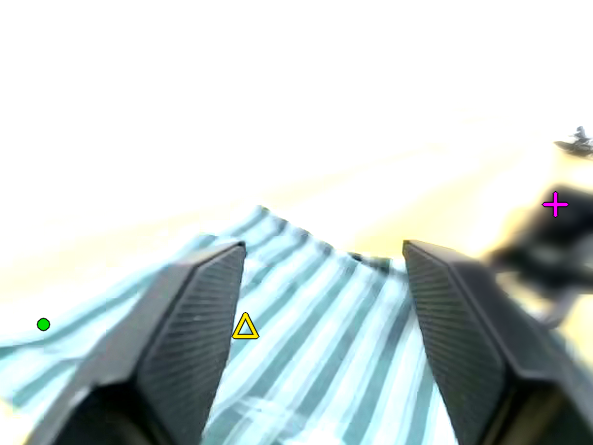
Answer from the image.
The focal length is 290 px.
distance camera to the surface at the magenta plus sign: 27 cm
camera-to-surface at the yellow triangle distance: 22 cm
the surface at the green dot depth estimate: 20 cm
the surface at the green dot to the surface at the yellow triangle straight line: 14 cm
